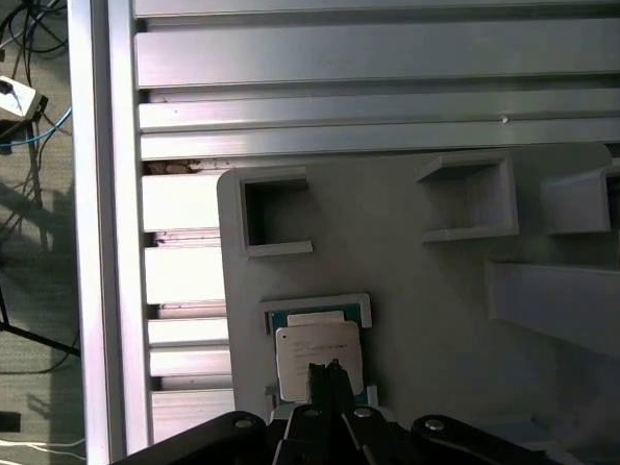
measured distance the cpu at pixel <318, 345> to the grey fixture plate at pixel <441, 299>: 0.072m
d(the point at <528, 360>, the point at <150, 402>): 0.210m
the grey fixture plate at pixel <441, 299> camera range: 0.223m
the point at <340, 41> ↔ the point at <383, 28> distance: 0.026m
the point at <528, 269> depth: 0.187m
measured distance the point at <78, 262> to the point at <152, 402>: 0.088m
